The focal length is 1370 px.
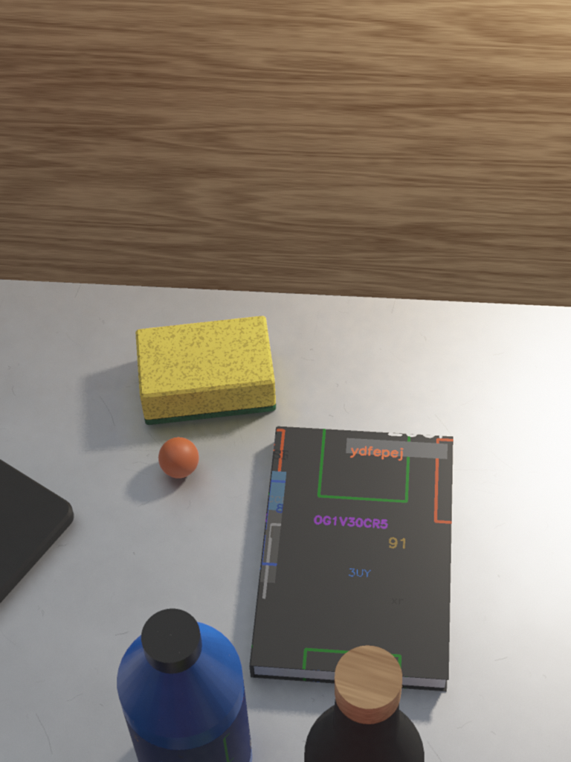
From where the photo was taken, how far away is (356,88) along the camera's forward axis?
46.83 inches

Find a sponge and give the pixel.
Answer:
(205,370)

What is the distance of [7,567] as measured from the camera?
891 mm

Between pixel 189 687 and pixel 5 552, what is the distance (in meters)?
0.243

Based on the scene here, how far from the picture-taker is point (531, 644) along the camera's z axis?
0.862 m

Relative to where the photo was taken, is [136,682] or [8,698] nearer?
[136,682]

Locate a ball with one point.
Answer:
[178,458]

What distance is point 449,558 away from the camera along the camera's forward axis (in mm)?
880

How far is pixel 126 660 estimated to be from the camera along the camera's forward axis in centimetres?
72.9

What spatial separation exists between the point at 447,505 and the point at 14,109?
0.591 metres

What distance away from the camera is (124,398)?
3.228 feet

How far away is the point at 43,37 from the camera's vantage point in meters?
1.173

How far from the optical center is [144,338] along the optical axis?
970mm

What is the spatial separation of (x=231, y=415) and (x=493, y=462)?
0.186 m

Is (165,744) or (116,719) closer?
(165,744)

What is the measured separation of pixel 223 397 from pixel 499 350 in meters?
0.209

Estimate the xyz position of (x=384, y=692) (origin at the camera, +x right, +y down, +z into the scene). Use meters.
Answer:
(0.043, 0.137, 0.601)

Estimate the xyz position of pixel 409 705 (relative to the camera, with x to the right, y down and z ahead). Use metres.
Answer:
(0.076, 0.200, 0.841)

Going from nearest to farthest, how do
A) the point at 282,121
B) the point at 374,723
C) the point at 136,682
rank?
the point at 374,723 → the point at 136,682 → the point at 282,121
